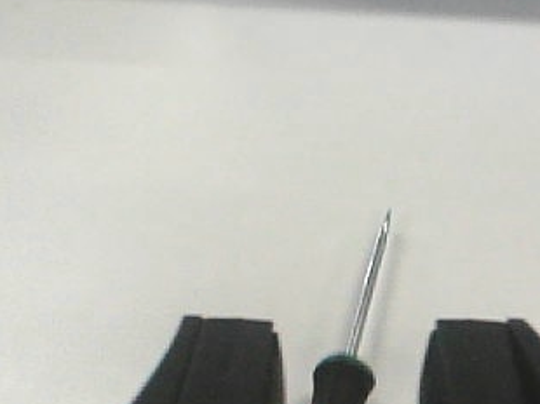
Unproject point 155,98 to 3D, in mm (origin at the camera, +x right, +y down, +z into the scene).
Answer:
(-73, -67, 559)

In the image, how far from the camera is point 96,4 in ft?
2.146

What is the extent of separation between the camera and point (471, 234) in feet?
1.469

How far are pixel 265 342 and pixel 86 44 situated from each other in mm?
541

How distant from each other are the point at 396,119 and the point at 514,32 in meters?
0.130

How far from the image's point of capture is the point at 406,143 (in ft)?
1.660

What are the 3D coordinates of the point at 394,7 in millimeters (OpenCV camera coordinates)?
(91, -143, 621)

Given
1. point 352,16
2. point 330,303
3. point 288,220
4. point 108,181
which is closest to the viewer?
point 330,303

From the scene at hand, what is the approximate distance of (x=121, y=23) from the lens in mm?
630

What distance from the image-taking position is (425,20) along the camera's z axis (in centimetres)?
60.6

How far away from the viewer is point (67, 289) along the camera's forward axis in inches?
17.48

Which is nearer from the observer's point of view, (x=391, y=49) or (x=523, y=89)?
(x=523, y=89)

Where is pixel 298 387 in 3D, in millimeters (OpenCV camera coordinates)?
(13, 82, 388)

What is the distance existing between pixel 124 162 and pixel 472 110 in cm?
21.3

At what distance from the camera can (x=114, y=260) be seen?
0.456 meters

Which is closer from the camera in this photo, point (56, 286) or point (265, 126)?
point (56, 286)

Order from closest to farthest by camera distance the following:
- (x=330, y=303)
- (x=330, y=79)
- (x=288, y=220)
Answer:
1. (x=330, y=303)
2. (x=288, y=220)
3. (x=330, y=79)

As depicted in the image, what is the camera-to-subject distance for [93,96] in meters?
0.565

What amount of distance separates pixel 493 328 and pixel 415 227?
35.5cm

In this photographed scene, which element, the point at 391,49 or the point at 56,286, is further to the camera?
the point at 391,49

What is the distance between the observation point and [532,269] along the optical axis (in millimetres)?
427

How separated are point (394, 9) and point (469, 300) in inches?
10.90

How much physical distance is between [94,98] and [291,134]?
5.26 inches
